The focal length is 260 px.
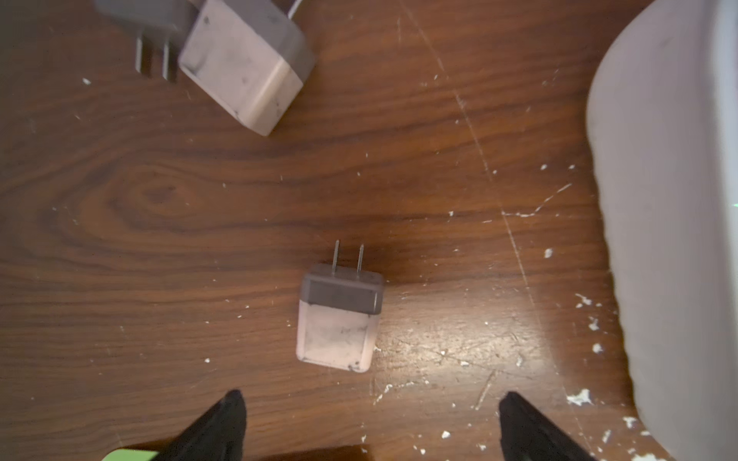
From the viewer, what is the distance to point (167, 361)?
16.4 centimetres

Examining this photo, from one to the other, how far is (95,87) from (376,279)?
179 millimetres

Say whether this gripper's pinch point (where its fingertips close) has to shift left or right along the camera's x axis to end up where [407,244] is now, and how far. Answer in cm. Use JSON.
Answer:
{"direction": "right", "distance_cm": 2.2}

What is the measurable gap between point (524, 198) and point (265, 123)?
13.6 cm

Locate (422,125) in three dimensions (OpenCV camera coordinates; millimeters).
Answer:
(28, -58, 135)

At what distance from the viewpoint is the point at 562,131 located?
0.132 meters

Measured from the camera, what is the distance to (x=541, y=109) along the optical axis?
5.16 inches

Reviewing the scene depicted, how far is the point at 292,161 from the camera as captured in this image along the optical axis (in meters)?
0.141

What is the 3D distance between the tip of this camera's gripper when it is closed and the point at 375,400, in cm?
7.8

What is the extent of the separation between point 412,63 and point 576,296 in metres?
0.148

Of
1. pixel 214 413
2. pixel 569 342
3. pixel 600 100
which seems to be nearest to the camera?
pixel 214 413

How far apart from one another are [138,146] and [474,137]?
183 millimetres

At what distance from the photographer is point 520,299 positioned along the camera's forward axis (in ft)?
0.483

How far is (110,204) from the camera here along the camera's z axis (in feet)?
0.489

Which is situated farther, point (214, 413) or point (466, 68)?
point (466, 68)

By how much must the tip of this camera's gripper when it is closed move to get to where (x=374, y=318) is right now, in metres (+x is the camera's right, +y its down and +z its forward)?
(0.003, -0.016, 0.032)

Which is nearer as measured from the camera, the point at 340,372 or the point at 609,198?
the point at 609,198

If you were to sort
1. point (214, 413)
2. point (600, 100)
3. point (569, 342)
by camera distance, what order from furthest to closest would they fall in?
point (569, 342), point (600, 100), point (214, 413)

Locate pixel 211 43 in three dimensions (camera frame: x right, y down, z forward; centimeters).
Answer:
(-6.4, -7.7, 10.6)

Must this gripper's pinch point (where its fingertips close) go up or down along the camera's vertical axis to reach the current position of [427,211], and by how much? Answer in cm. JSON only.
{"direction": "up", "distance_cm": 6.7}

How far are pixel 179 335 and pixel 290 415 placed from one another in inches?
3.30

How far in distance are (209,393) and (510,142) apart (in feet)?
0.745

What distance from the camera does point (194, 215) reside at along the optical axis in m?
0.148

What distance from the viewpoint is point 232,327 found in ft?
0.520

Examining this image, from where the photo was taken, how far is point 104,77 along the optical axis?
0.138 meters

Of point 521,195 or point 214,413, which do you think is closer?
point 214,413

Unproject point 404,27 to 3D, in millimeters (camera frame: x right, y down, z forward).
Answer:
(18, -100, 127)
